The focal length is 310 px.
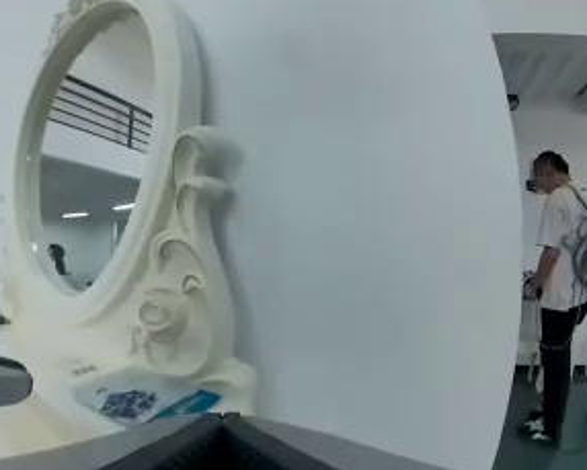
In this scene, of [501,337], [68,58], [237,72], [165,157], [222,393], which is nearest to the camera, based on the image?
[501,337]

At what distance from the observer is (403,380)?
1.028 ft

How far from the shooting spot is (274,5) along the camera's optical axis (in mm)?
394

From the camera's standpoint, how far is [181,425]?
0.09 meters

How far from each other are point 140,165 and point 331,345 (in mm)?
392

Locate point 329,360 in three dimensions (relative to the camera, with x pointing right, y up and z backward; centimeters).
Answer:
(4.4, -14.0, -33.9)

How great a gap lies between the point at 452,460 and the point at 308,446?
317 mm

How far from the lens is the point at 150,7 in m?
0.40

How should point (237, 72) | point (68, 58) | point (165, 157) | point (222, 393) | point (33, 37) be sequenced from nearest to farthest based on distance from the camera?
point (222, 393) < point (165, 157) < point (237, 72) < point (68, 58) < point (33, 37)

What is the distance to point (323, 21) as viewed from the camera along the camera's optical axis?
371 millimetres

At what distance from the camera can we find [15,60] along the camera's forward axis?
67.8 cm

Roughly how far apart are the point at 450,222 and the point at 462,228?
1.4 centimetres

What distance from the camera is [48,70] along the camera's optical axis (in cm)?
51.6

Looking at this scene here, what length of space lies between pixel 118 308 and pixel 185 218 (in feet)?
0.57

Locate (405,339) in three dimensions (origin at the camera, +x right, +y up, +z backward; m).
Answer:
(0.121, -0.108, -0.318)

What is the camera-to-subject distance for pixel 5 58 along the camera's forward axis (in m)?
0.72

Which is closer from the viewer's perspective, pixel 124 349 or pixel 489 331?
pixel 489 331

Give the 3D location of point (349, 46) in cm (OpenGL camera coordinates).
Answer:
(7.6, 23.1, -36.0)

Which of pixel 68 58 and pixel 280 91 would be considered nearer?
pixel 280 91

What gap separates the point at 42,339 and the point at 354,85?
26.20 inches

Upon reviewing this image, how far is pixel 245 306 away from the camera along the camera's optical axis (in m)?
0.37

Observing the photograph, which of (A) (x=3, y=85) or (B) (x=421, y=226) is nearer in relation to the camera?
(B) (x=421, y=226)

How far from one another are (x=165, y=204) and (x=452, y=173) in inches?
12.81
